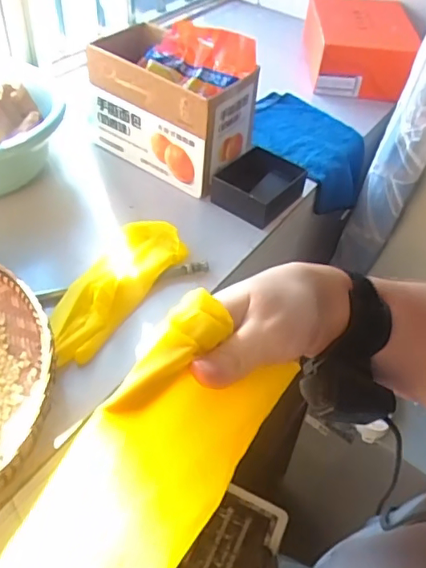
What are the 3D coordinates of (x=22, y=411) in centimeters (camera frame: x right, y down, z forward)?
(-19.8, 13.2, 55.6)

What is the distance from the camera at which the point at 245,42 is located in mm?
855

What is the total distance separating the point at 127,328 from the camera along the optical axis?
2.320ft

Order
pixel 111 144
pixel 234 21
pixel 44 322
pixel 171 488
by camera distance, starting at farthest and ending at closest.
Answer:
pixel 234 21, pixel 111 144, pixel 44 322, pixel 171 488

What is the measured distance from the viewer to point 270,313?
0.290 m

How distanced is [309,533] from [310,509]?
0.160 feet

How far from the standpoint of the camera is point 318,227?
1.087 metres

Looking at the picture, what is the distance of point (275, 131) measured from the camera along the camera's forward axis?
1.084 m

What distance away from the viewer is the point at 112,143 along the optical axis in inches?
39.35

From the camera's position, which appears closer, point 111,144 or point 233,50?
point 233,50

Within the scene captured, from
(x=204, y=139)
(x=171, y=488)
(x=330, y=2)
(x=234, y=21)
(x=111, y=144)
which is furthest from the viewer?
(x=234, y=21)

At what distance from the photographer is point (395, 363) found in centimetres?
38.5

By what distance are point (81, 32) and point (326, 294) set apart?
148.5 centimetres

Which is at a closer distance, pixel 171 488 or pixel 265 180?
pixel 171 488

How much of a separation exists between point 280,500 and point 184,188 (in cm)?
68.4

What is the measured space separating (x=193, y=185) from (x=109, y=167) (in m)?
0.214

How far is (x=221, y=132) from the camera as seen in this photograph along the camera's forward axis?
0.867 metres

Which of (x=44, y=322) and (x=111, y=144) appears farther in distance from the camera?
(x=111, y=144)

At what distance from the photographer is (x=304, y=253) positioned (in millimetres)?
1090

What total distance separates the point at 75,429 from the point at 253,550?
0.670m

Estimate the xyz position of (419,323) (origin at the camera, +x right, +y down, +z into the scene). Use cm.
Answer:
(14.9, 2.8, 38.5)

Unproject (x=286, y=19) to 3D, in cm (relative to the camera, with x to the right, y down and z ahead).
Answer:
(23.3, -84.4, 165.9)

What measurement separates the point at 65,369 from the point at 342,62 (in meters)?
0.922
